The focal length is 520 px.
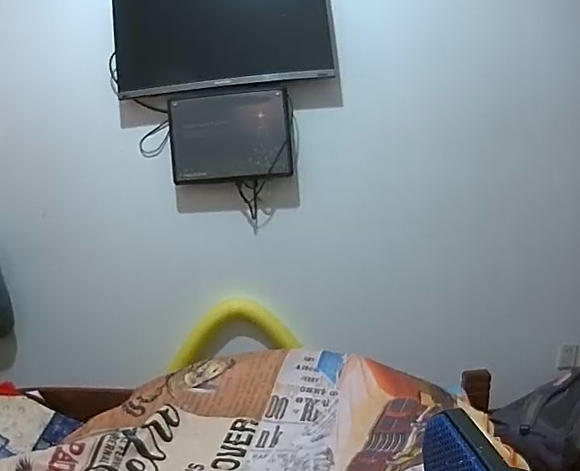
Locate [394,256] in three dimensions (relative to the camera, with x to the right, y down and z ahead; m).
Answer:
(0.358, 0.068, 1.745)

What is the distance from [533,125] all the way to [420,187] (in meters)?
0.497

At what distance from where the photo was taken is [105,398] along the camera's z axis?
113.5cm

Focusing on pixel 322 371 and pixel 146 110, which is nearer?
pixel 322 371

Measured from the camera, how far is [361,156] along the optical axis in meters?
1.716

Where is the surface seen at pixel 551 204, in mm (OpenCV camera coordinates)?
(960, -124, 1716)

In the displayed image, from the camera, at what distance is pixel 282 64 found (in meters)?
1.623

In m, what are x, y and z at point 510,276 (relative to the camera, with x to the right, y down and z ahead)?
(0.797, 0.133, 1.745)

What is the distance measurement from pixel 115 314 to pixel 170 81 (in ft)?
2.789

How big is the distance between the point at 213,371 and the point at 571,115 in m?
1.575

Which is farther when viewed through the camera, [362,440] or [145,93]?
[145,93]

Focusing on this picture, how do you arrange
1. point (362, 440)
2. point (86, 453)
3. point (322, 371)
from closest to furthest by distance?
1. point (86, 453)
2. point (362, 440)
3. point (322, 371)

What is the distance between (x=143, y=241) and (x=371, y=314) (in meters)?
0.832

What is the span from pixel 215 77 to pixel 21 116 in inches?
30.24

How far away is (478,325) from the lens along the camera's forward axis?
1.765m

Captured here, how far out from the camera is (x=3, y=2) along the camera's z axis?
1690 mm

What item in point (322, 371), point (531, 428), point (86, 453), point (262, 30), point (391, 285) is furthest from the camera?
point (391, 285)

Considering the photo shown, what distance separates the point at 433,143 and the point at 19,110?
4.927 ft

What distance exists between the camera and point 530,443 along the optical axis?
54.50 inches

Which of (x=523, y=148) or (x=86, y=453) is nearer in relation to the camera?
(x=86, y=453)

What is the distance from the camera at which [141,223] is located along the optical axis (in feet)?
5.753

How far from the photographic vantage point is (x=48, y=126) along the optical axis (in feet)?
5.671

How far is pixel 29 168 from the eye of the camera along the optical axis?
5.717 ft
